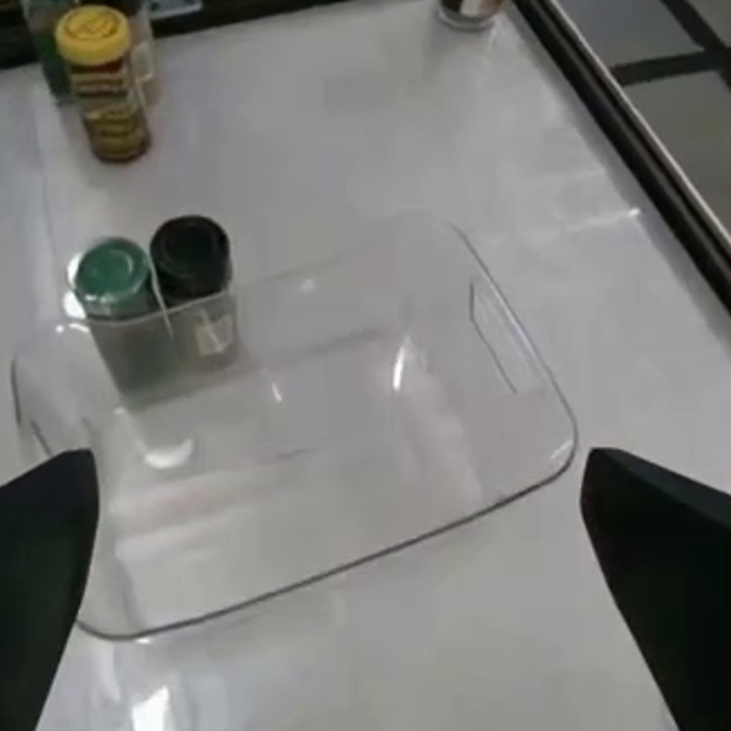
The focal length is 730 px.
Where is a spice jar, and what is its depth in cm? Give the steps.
Position in the image: (92, 34)
Edge pixels: (72, 90), (135, 78)
Span in pixels = √((135 − 72)² + (90 − 78)²) = 64 px
True span ≈ 4.5 cm
Depth = focal length × true span / span in pixels = 730 × 4.5 / 64 = 51.3 cm
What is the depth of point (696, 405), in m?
0.47
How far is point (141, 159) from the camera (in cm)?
57.4
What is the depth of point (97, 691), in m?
0.39
